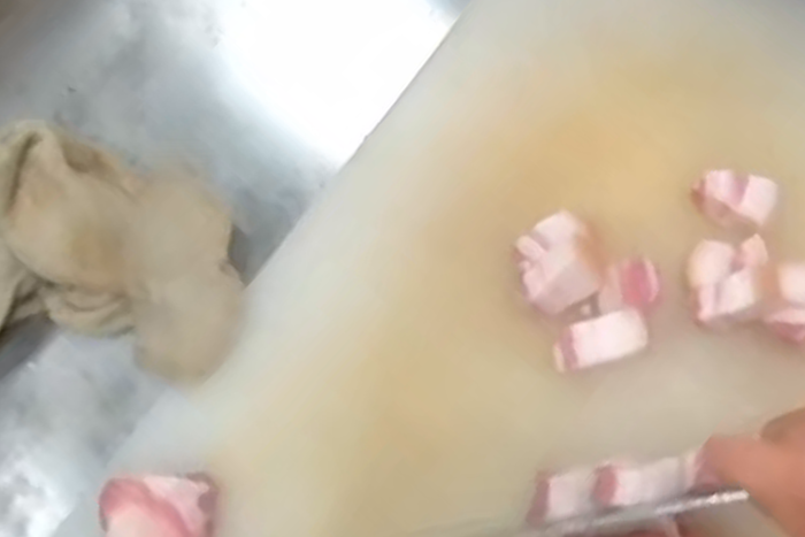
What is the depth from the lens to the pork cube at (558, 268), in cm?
46.3
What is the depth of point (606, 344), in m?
0.439
